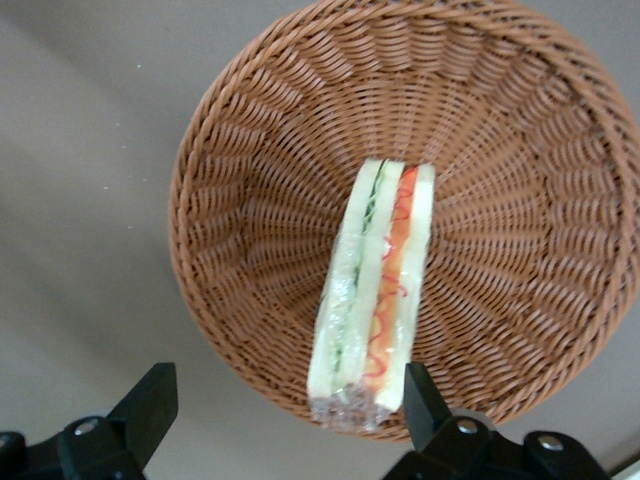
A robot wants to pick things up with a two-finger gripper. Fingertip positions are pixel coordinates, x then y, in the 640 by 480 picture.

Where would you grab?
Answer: [[307, 306], [409, 390]]

